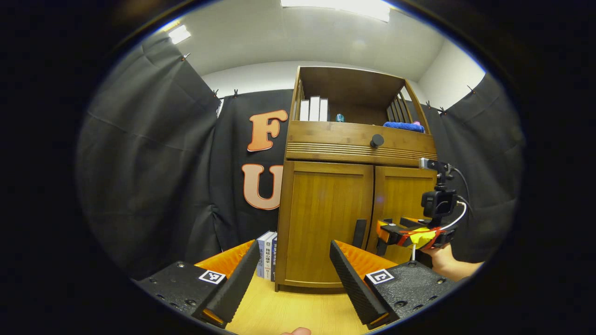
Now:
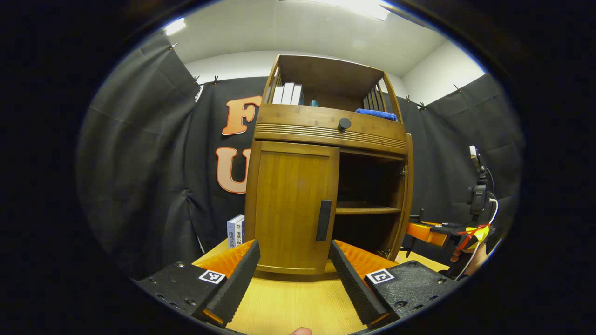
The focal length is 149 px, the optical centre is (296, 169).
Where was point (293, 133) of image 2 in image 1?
[325, 152]
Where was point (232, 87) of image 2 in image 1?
[253, 101]
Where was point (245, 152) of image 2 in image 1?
[272, 169]
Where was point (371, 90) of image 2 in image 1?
[394, 99]
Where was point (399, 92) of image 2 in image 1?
[418, 97]
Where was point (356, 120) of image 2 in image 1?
[387, 135]
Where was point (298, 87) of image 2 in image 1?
[324, 101]
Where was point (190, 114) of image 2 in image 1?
[213, 129]
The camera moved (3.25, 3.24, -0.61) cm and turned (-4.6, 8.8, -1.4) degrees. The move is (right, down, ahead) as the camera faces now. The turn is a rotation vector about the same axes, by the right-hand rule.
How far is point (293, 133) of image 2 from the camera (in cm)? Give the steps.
Match in image 1: (325, 152)
Lens distortion: too large to triangulate
Estimated depth: about 44.4 cm
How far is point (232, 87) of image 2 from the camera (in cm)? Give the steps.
Match in image 1: (253, 101)
Lens distortion: too large to triangulate
Estimated depth: about 90.5 cm
